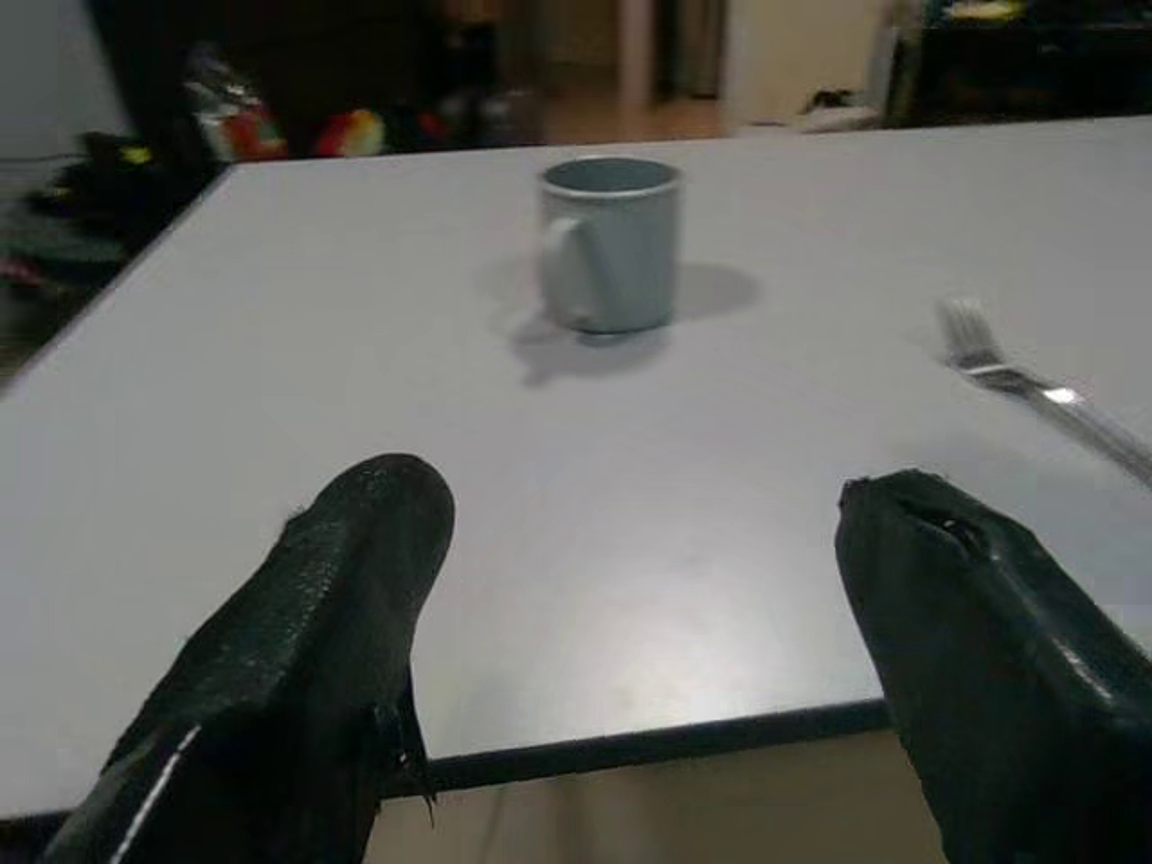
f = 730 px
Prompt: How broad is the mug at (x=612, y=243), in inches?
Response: Something like 3.0 inches.

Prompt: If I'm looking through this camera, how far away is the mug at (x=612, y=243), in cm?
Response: The camera is 37.0 centimetres from the mug at (x=612, y=243).

